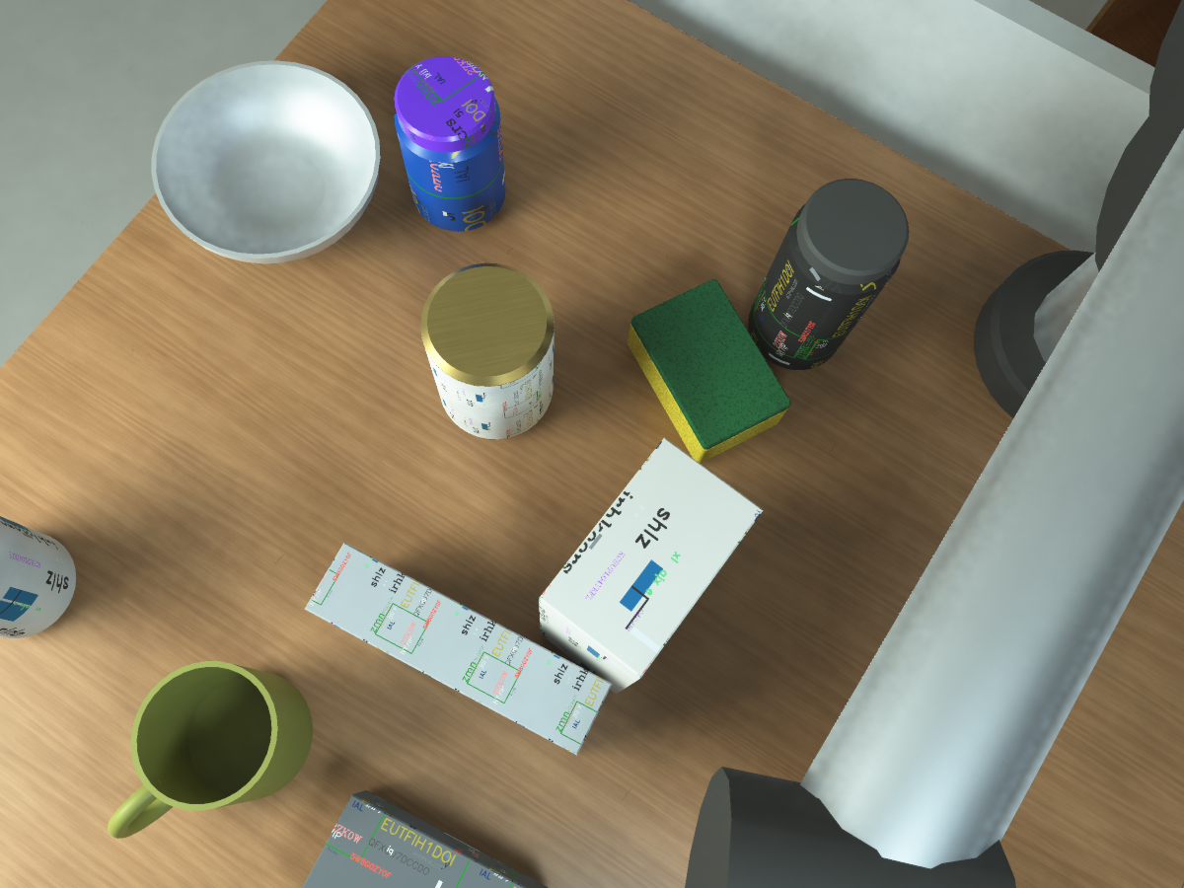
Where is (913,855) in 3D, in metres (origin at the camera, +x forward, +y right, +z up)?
(0.361, 0.116, -0.148)

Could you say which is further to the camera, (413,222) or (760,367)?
(413,222)

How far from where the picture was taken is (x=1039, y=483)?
0.398 m

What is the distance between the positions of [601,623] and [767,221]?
363mm

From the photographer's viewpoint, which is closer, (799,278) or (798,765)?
(799,278)

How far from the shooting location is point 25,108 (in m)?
1.554

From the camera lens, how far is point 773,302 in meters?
0.609

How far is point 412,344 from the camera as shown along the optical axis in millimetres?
664

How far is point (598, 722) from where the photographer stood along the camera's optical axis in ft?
1.972

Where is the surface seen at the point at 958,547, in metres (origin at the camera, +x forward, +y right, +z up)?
(0.407, 0.149, -0.042)

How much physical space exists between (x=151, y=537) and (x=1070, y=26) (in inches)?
25.74

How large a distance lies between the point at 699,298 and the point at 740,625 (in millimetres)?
207

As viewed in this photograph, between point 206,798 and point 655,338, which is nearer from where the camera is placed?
point 206,798

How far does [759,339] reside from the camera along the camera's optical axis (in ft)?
2.154

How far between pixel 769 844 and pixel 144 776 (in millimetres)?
326

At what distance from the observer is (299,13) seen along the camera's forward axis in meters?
1.624

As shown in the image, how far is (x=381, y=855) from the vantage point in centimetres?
53.2
